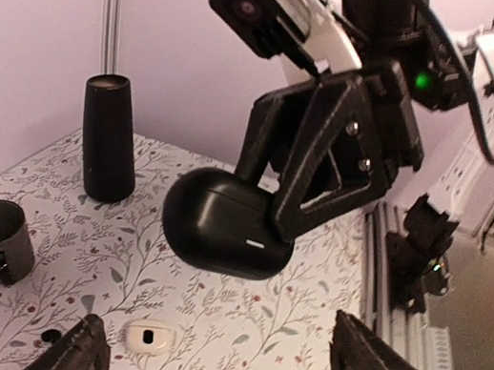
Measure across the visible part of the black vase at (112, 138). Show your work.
Actual span ≈ 8.4 cm
Edge pixels: (83, 138), (133, 138)
Apparent span = 133 - 83 = 50 px
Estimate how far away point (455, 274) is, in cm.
50.7
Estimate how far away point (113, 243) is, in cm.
48.0
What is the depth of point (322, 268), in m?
0.499
